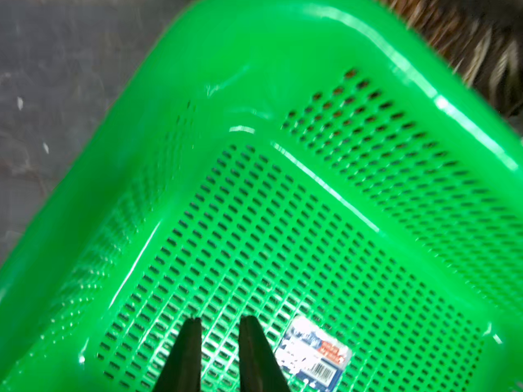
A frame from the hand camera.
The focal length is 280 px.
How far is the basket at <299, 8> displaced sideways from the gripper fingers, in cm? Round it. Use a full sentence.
The lateral shift required before the jaws line up with the basket at <299, 8> is 3 cm to the right.
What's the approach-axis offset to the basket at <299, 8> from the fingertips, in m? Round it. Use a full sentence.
The forward distance from the fingertips along the tool axis to the basket at <299, 8> is 0.05 m.
